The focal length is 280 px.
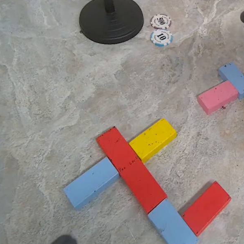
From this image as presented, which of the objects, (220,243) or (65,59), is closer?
(220,243)

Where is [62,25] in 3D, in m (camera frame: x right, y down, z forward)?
(-0.101, -0.167, 0.550)

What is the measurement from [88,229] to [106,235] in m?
0.023

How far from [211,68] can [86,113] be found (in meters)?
0.209

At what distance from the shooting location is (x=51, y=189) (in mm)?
404

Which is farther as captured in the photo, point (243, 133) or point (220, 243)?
point (243, 133)

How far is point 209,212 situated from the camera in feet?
1.102

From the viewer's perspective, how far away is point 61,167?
0.416 metres

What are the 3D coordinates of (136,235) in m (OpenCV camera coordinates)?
(0.023, 0.123, 0.355)

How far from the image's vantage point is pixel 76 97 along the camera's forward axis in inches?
18.41

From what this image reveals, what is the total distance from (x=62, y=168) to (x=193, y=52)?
10.38 inches

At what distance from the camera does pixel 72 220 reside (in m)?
0.380

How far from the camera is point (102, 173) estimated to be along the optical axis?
38.3 centimetres

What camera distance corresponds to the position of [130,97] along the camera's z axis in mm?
451

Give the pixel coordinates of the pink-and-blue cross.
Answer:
[239, 83]

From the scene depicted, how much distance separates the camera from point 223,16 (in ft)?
1.667

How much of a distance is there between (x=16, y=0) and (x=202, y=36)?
363 millimetres

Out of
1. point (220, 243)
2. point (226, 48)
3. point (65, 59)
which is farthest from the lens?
point (65, 59)
